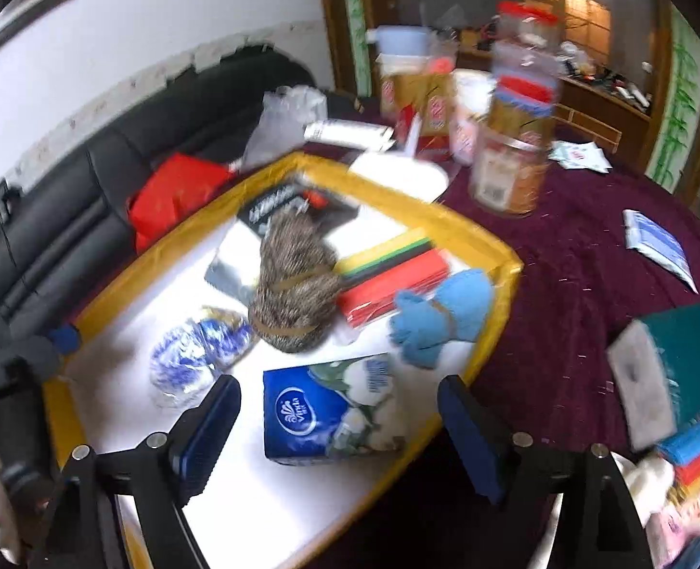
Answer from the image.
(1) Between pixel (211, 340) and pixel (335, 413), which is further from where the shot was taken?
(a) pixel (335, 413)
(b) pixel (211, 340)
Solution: b
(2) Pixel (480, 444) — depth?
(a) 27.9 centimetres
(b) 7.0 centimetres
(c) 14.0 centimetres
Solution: b
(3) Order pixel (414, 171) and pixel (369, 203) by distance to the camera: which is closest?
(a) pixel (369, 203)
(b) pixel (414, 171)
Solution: a
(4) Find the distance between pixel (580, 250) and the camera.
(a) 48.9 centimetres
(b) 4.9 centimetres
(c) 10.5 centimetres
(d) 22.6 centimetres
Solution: d
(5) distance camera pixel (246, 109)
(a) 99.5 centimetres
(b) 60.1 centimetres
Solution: a
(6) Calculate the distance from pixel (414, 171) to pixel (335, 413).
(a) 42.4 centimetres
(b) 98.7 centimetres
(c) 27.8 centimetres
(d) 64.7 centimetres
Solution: c
